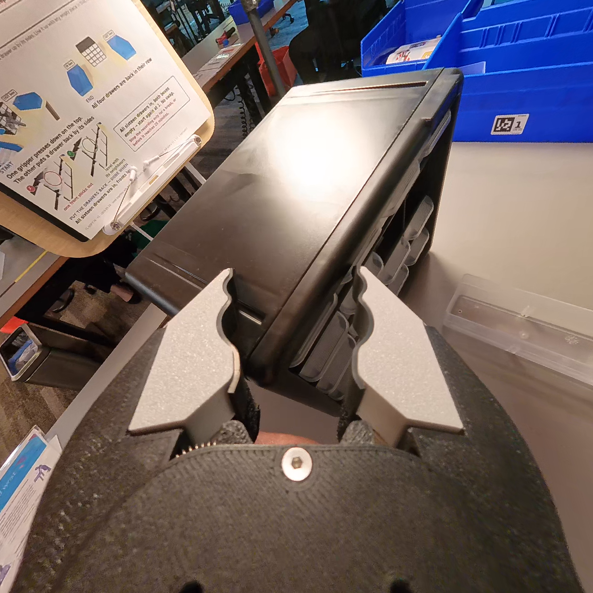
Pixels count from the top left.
How far back is the surface at (542, 57) relative to the black cabinet at (288, 179), as seen by the camera?
[A] 35.0 inches
[B] 66.2 inches
[C] 9.8 inches
[D] 18.5 inches
-> C
Say the depth of the surface at (587, 197).
[A] 1.8 inches
[B] 12.6 inches
[C] 6.6 inches
[D] 3.4 inches
-> B
Which one is more distant from the lens: the surface at (277, 298) or the surface at (561, 301)?
[A] the surface at (561, 301)
[B] the surface at (277, 298)
-> A
Is the surface at (56, 50) nearer the camera than the surface at (288, 98) is?
[A] Yes
[B] No
-> B
Checking: how far is the surface at (174, 319) from my camera right now?
[A] 9.1 inches
[B] 5.8 inches
[C] 3.7 inches
[D] 2.4 inches
-> C
What's the straight distance from the black cabinet at (288, 179) over to the surface at (288, 98)?
[A] 5.1 inches
[B] 2.0 inches
[C] 3.2 inches
[D] 1.2 inches
-> A
